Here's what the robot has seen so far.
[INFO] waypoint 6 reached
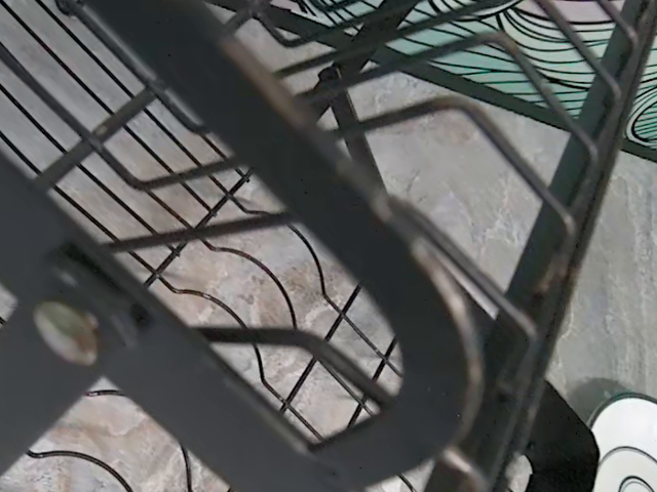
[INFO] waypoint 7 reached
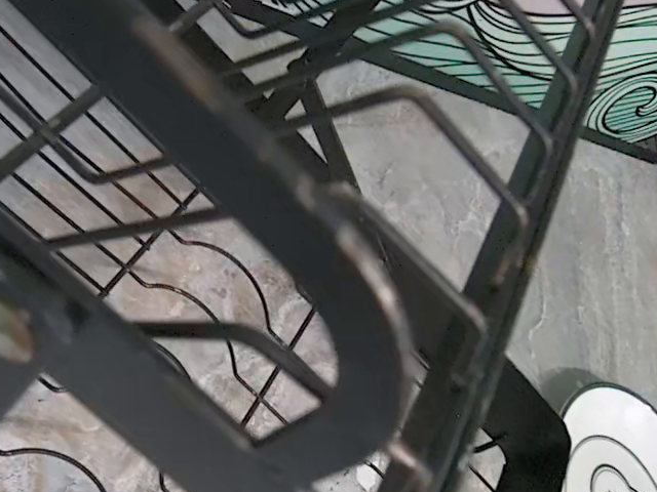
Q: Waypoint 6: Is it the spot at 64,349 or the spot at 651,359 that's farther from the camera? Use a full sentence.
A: Comparing how far the spot at 64,349 and the spot at 651,359 are from the camera, the farther is the spot at 651,359.
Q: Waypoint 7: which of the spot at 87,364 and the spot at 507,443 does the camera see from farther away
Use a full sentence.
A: Between the spot at 87,364 and the spot at 507,443, the object deeper in the scene is the spot at 507,443.
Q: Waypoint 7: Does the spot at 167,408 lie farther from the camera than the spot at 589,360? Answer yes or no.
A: no
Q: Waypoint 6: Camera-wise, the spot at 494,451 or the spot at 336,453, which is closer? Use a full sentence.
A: Between the spot at 494,451 and the spot at 336,453, the one closer to the camera is the spot at 336,453.
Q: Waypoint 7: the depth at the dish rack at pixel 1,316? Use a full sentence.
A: Measured from the camera, the dish rack at pixel 1,316 is 6.9 centimetres away.
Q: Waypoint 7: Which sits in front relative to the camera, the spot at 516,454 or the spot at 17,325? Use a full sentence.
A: Between the spot at 516,454 and the spot at 17,325, the one that comes first in depth is the spot at 17,325.
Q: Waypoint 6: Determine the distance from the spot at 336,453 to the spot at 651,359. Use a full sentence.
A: The spot at 336,453 and the spot at 651,359 sit about 61.5 centimetres from each other.
